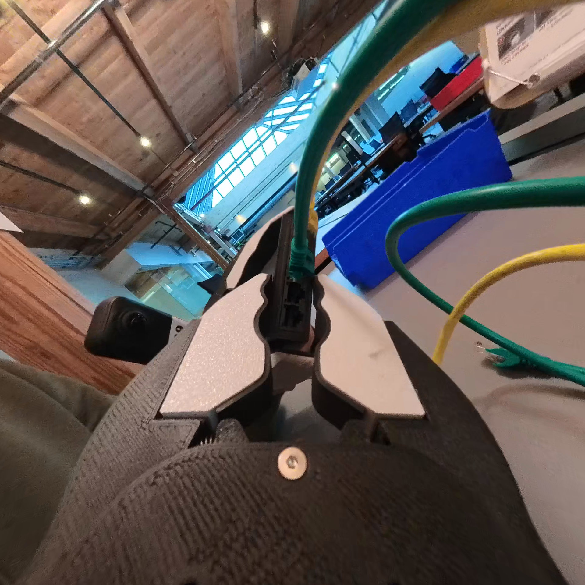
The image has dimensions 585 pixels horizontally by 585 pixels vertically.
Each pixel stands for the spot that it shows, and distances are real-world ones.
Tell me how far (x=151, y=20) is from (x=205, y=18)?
0.797m

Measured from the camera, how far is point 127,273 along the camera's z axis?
495.4 cm

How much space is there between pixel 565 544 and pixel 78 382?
460 millimetres

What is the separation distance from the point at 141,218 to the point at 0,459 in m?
5.664

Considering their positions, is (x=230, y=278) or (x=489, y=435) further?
(x=230, y=278)

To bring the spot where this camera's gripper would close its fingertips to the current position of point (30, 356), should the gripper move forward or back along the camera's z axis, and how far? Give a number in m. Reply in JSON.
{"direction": "forward", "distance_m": 0.529}

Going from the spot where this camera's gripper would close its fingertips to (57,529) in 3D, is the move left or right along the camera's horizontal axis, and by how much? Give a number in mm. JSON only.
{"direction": "left", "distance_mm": 43}

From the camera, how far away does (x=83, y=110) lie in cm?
285.3

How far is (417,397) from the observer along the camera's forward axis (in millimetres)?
67

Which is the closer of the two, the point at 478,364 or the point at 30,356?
the point at 478,364

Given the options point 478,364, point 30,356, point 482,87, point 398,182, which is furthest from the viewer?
point 482,87

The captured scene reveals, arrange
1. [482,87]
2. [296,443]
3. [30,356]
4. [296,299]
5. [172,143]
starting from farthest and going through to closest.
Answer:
1. [172,143]
2. [482,87]
3. [30,356]
4. [296,443]
5. [296,299]

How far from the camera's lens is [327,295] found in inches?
4.28

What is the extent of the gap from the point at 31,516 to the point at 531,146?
74.3 cm

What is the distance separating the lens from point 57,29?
7.012 ft

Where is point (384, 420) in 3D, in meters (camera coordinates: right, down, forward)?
(0.023, 0.033, 0.062)

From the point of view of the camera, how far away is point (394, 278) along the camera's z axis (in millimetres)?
397

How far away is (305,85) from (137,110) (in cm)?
312.5

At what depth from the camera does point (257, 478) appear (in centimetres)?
4.8

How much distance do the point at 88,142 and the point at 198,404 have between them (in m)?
4.573

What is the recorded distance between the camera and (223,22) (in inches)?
125.98

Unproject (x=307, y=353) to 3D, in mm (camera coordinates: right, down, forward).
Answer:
(8, 32, 130)

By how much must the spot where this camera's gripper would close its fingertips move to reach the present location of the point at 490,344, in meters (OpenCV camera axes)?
(0.157, 0.049, 0.050)

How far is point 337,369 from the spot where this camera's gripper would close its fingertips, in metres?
0.078

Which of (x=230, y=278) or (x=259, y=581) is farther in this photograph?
(x=230, y=278)

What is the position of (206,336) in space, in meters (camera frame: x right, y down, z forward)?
(-0.030, 0.015, 0.086)

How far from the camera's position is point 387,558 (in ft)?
0.128
